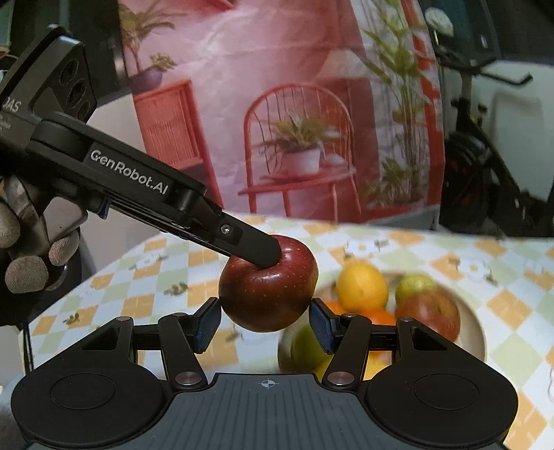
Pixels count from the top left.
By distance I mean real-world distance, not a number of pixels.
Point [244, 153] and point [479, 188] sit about 1049 mm from each other.
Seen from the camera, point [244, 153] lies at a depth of 845 mm.
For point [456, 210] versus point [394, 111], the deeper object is point [456, 210].
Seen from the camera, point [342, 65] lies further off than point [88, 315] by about 409 mm.
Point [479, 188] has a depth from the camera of 859 mm.
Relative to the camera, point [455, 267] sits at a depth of 286 mm.
